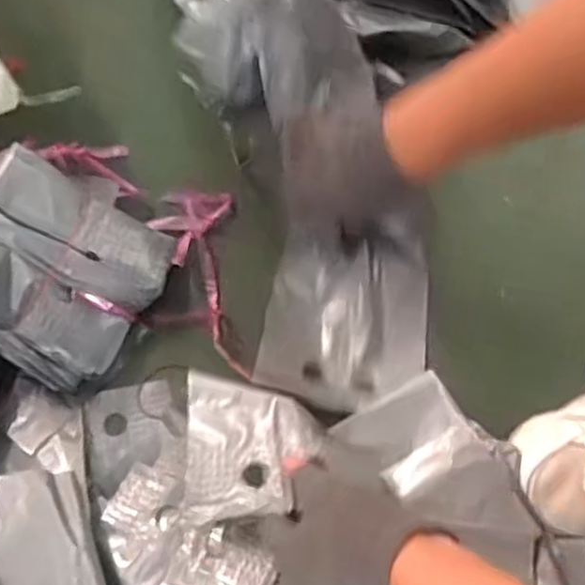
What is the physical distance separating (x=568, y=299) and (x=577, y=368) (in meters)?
0.078

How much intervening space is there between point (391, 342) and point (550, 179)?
0.215 meters

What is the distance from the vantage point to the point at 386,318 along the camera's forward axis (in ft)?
2.064

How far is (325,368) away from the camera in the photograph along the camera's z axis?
2.011ft

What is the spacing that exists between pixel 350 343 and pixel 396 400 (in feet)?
0.234

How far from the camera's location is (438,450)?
0.549m

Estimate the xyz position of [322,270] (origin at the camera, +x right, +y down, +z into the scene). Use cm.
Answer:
(2.7, -1.9, 64.2)

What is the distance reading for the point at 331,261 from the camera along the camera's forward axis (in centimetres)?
64.3

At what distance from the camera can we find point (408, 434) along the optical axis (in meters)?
0.563

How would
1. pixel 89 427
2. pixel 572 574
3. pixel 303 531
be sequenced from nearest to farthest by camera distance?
pixel 303 531 < pixel 572 574 < pixel 89 427

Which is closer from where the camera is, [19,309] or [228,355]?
[19,309]

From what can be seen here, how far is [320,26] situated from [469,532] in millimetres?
407

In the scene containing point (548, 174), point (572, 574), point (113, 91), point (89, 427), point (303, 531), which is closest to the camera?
point (303, 531)

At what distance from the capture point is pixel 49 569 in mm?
498

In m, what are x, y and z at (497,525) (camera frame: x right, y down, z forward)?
(0.148, 0.168, 0.532)

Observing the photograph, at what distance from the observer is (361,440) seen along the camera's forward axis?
0.562 metres

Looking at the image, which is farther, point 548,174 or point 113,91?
point 113,91

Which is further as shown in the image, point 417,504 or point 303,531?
point 417,504

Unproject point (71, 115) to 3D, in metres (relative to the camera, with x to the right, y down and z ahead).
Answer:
(-0.224, -0.180, 0.730)

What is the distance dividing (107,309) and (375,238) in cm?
23.7

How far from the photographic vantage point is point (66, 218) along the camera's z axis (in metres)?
0.570

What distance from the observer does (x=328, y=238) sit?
0.645 meters

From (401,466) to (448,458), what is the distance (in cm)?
3.5
